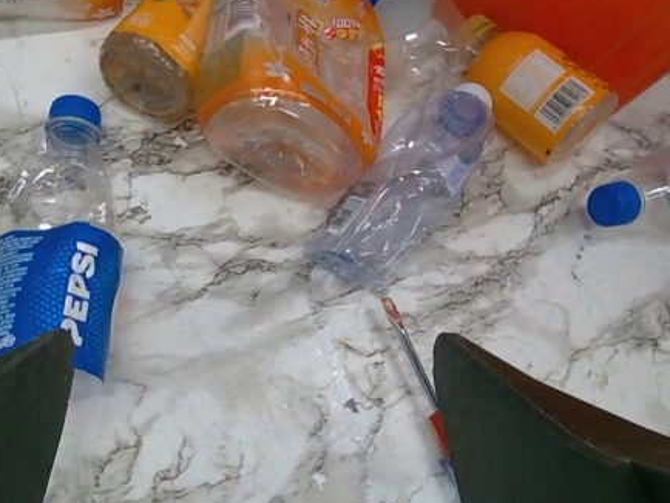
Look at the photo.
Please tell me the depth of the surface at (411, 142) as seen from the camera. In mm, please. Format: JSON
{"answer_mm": 396}
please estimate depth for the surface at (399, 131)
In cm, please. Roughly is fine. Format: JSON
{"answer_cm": 40}
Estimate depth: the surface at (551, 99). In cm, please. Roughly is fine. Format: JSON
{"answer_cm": 42}
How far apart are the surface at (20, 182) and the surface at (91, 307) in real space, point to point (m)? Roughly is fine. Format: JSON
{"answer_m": 0.10}
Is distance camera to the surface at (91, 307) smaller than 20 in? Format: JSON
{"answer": true}
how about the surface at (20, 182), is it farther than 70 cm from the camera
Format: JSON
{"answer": false}
